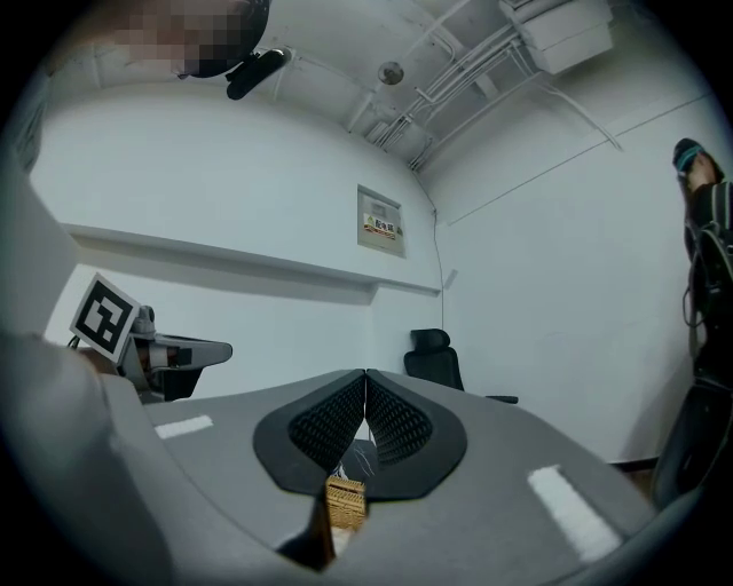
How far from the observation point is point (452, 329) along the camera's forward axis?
4.506 ft

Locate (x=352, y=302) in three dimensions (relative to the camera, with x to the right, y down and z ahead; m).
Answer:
(-0.092, 0.110, 1.091)

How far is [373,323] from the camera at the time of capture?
1.10 meters

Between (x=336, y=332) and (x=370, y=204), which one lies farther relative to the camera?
(x=370, y=204)

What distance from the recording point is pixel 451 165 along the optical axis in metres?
1.49

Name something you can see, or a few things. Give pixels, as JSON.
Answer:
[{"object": "wicker box", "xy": [345, 504]}]

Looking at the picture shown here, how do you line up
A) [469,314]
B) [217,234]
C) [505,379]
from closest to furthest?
[217,234] < [505,379] < [469,314]

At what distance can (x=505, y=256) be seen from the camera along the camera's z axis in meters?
1.07

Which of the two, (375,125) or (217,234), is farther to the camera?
(375,125)

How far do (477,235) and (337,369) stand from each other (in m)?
1.46

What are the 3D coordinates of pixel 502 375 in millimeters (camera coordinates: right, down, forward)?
(974, 652, 963)

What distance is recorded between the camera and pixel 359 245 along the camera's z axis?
1.04 meters

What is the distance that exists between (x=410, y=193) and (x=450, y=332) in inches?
53.93

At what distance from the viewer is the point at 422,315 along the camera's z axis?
1.27m

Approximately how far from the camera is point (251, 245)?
2.270 ft

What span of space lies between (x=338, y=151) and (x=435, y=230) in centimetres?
112.8

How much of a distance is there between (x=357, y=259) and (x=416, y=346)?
0.67 metres

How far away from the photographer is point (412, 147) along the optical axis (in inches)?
62.12
